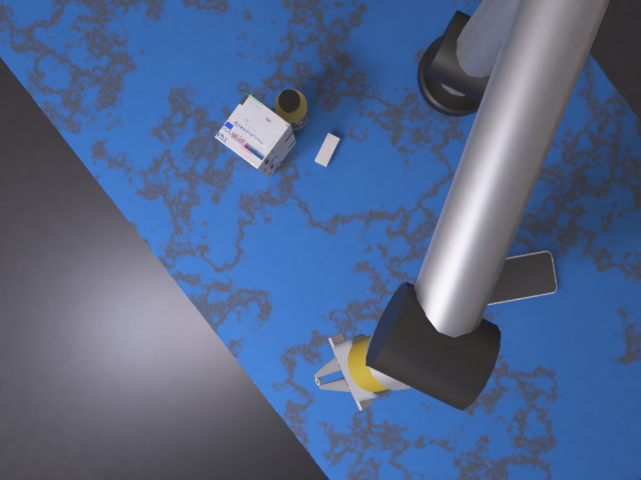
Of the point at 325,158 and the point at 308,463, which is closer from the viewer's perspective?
the point at 325,158

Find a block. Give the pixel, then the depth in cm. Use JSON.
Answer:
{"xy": [327, 150], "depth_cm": 95.5}

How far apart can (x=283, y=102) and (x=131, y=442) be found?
1.271 metres

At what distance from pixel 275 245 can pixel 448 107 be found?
0.339 meters

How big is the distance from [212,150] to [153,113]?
4.31 inches

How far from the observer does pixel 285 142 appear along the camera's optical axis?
852 millimetres

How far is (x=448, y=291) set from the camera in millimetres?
581

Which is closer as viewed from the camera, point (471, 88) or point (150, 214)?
point (471, 88)

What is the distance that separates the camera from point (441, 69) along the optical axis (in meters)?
0.833

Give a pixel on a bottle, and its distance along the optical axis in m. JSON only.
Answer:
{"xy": [292, 108], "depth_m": 0.839}

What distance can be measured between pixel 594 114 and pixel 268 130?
53.3 cm

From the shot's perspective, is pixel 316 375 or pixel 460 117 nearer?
pixel 316 375

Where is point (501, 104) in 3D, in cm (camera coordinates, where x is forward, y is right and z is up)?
(53.8, 15.7, 11.8)

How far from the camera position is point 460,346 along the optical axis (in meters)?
0.589

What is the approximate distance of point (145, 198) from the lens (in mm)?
972

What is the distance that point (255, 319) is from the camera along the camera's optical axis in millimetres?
980

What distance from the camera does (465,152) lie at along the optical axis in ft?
1.879

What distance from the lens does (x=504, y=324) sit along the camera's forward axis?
0.980m

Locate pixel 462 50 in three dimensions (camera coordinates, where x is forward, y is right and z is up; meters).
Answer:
(0.791, 0.182, 0.243)
